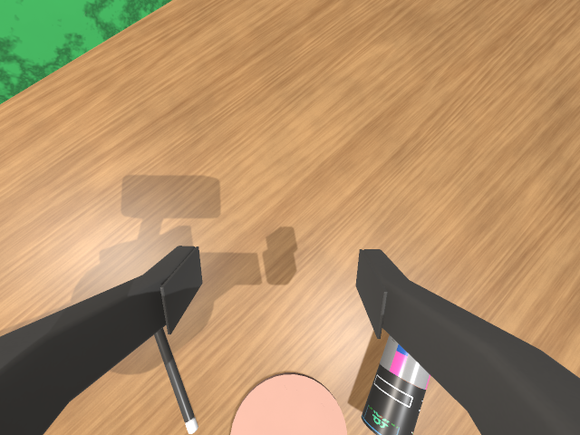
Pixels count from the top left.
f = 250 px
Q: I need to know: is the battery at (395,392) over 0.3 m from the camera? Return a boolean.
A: False
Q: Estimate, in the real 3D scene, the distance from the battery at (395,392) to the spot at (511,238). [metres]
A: 0.176
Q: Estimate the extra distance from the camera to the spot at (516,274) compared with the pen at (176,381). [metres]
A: 0.040
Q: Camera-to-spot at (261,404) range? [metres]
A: 0.189
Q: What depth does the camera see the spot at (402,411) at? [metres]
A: 0.167
